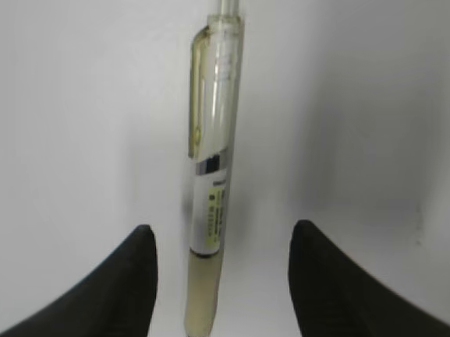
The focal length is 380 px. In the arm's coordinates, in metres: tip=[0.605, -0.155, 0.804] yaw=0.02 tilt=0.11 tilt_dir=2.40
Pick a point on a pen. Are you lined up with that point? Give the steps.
Pen: at (209, 207)
Where the gripper would land: (227, 223)
Error right in the image ≈ -0.007 m
Error up in the image ≈ 0.006 m
Image right, in the arm's axes = (cos(yaw), sin(yaw)) = (cos(0.02), sin(0.02)) = (1.000, 0.020)
Image up, in the arm's axes = (-sin(yaw), cos(yaw)) = (-0.020, 1.000)
Move = error right × image right + error up × image up = -0.007 × (1.000, 0.020) + 0.006 × (-0.020, 1.000) = (-0.007, 0.006) m
Target = tip + move = (0.605, -0.155) + (-0.007, 0.006) = (0.598, -0.149) m
Length of the move = √((-0.007)² + 0.006²) = 0.009 m
Lined up (within 0.02 m)? 0.009 < 0.02, so yes
